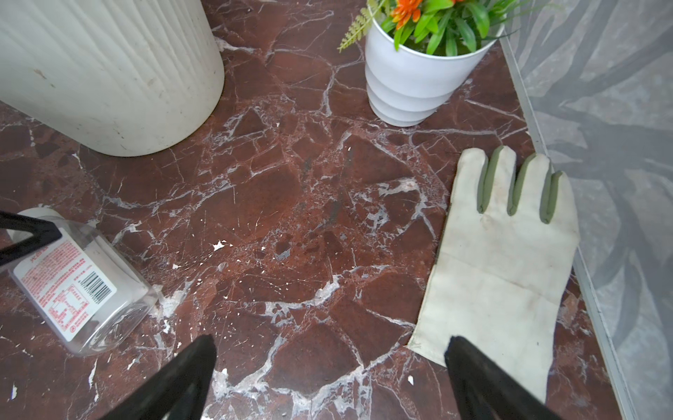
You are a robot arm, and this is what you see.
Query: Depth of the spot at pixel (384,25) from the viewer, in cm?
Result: 21.8
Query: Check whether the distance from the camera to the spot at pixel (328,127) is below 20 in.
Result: Yes.
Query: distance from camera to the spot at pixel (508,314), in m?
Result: 0.244
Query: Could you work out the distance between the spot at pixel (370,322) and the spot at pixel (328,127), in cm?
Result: 23.1
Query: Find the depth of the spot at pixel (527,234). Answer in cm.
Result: 26.1
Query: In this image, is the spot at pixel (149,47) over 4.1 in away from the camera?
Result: Yes.
